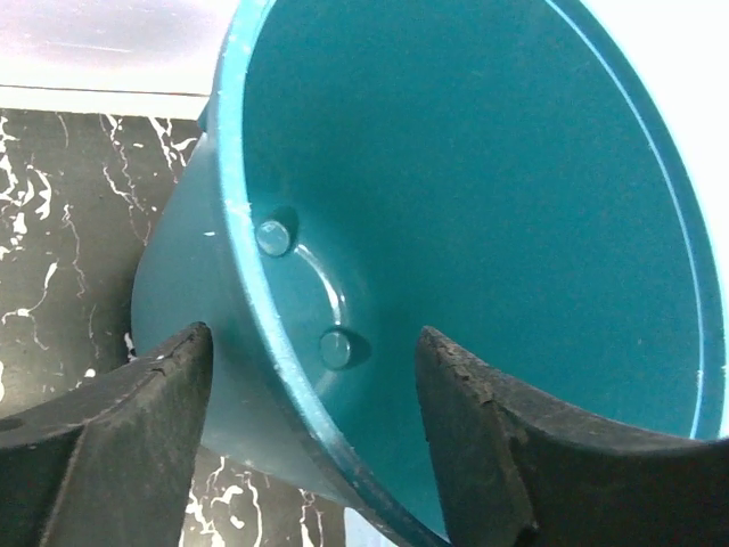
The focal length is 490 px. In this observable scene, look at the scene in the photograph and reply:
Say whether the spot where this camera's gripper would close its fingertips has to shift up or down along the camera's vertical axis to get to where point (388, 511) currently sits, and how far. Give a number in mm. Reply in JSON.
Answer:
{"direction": "down", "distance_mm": 40}

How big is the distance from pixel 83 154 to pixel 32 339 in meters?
0.14

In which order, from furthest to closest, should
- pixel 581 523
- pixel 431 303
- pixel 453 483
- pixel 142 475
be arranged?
pixel 431 303
pixel 453 483
pixel 142 475
pixel 581 523

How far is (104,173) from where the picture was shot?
0.35 meters

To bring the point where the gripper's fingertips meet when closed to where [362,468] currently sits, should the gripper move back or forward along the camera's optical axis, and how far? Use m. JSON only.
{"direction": "back", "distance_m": 0.027}

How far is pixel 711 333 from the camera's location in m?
0.23

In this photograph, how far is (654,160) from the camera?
0.26 metres

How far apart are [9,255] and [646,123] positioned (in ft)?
1.24

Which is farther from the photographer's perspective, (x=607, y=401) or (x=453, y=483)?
(x=607, y=401)

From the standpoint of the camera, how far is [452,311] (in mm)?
316

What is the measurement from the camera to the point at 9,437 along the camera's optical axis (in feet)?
0.20

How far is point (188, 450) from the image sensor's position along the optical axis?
12.0 centimetres

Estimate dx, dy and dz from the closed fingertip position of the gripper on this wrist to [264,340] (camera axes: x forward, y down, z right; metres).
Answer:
(-0.032, -0.003, -0.008)

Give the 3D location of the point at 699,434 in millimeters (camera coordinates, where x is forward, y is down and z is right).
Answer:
(215, 67, 139)

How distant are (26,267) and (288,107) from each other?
8.24 inches

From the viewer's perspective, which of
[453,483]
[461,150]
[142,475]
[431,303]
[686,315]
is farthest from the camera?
[431,303]

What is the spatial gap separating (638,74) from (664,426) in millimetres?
164

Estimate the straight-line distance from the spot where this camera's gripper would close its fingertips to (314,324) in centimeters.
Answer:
19.4

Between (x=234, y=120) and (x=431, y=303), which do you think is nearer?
(x=234, y=120)

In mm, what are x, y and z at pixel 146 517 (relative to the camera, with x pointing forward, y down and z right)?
(90, 47, -42)

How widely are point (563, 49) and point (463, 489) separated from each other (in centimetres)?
22.5

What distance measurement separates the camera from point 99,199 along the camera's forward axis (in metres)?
0.35

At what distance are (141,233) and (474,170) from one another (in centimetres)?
24.4

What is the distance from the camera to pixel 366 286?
0.35 metres

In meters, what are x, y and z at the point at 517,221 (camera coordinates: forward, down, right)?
(0.290, -0.030, 0.087)

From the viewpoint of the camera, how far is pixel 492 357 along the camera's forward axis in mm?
294
